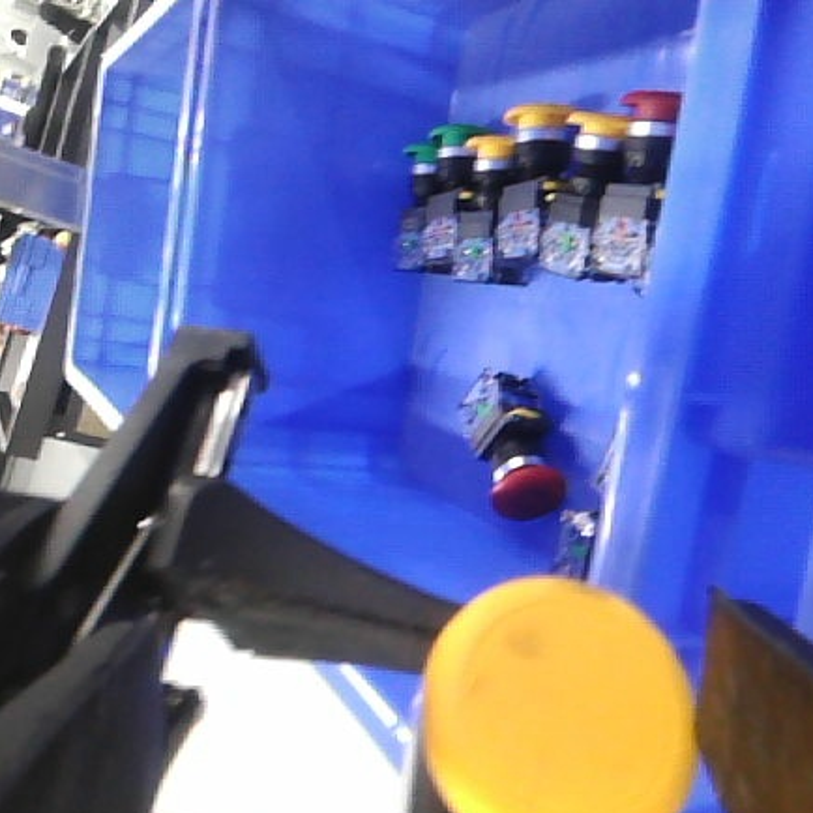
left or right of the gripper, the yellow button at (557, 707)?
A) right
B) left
A) right
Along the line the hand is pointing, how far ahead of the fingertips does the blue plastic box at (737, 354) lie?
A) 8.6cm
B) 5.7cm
A) 8.6cm
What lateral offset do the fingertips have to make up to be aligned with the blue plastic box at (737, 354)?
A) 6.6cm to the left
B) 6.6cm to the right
B) 6.6cm to the right
